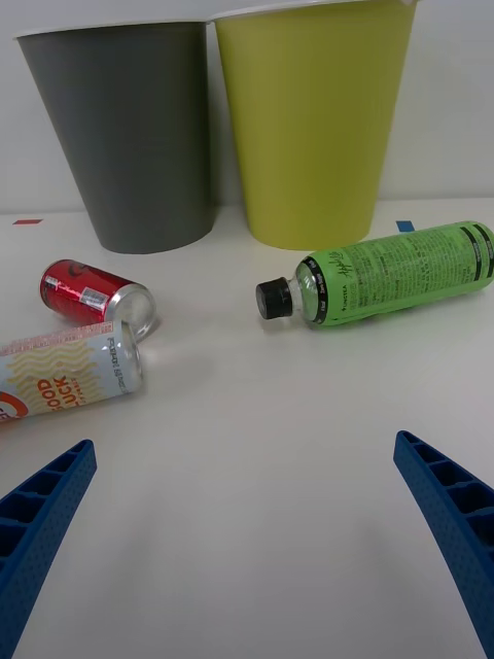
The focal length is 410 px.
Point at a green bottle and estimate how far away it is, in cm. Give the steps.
Pixel: (390, 274)
Endpoints: (369, 241), (385, 313)
Span in the image = sqrt((385 - 369)^2 + (313 - 241)^2) = 74 px
Actual span ≈ 6.1 cm
Depth = focal length * actual span / span in the image = 410 * 6.1 / 74 = 33.8 cm
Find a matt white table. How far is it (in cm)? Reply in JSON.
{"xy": [268, 495], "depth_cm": 22.3}
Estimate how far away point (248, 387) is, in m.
0.294
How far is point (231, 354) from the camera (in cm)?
32.7
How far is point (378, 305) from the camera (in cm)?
32.2
